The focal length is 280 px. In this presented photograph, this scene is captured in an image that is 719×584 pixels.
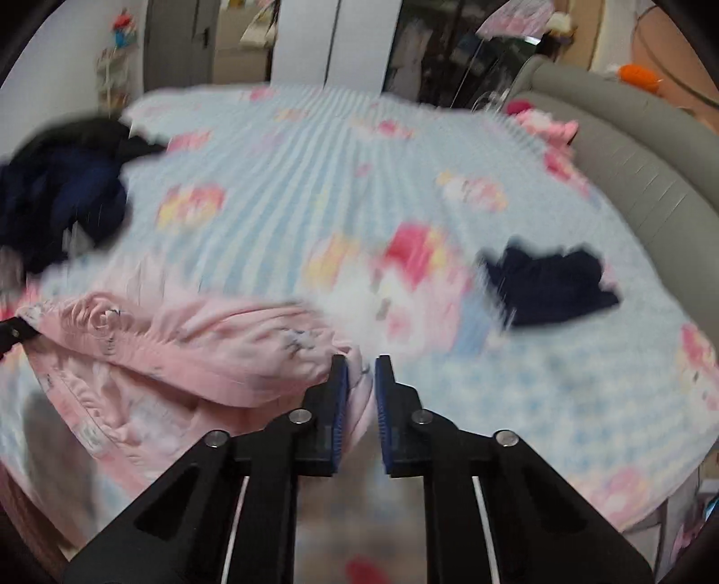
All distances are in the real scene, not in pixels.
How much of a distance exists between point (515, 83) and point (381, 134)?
97.5cm

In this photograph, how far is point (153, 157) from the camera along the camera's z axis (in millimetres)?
428

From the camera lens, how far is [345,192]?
1.293ft

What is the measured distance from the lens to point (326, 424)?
0.238 ft

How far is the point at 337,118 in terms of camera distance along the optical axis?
2.275 ft

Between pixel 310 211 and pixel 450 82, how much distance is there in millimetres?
1905

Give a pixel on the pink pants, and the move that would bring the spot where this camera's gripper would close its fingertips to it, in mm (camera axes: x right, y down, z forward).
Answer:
[189, 355], offset (-99, 0, 9)

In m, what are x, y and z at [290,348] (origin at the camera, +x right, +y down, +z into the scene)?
(-0.034, 0.028, 0.139)

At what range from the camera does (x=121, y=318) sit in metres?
0.150

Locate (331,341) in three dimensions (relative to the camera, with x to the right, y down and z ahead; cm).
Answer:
(-1.3, 2.5, 14.2)

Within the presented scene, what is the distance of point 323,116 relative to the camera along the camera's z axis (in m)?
0.701

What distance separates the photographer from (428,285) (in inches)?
11.05

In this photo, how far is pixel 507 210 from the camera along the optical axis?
0.438 metres

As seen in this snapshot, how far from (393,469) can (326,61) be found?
80.56 inches

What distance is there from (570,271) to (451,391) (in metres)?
0.268

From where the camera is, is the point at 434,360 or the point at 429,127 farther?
the point at 429,127

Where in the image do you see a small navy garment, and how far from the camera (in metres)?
[548, 283], 0.288 metres

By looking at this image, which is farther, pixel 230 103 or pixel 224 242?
pixel 230 103

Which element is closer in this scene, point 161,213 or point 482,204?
point 161,213
